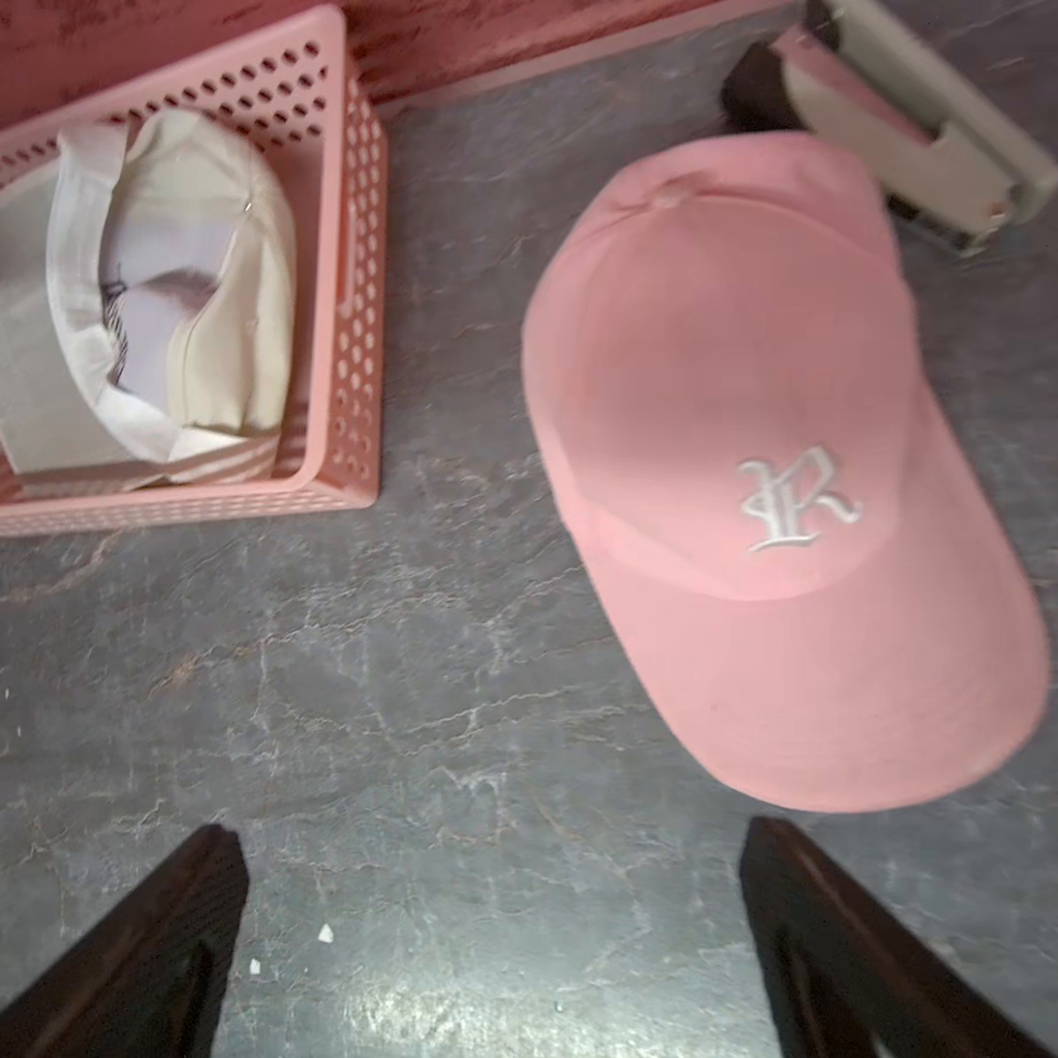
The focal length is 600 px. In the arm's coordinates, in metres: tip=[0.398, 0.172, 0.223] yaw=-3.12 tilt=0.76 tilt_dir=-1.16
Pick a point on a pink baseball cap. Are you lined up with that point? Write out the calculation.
Pink baseball cap: pixel (748, 415)
Where the gripper would land, going straight down: (635, 732)
Error right in the picture ≈ 0.054 m
Error up in the picture ≈ 0.108 m
Picture right, in the arm's axes = (cos(yaw), sin(yaw)) = (cos(-3.12), sin(-3.12)) = (-1.000, -0.022)
Picture up, in the arm's axes = (-sin(yaw), cos(yaw)) = (0.022, -1.000)
Move = error right × picture right + error up × picture up = 0.054 × (-1.000, -0.022) + 0.108 × (0.022, -1.000) = (-0.052, -0.109) m
New position = tip + move = (0.398, 0.172) + (-0.052, -0.109) = (0.346, 0.063) m
Length of the move = √((-0.052)² + (-0.109)²) = 0.121 m
Lined up (within 0.02 m)? 0.121 ≥ 0.02, so no
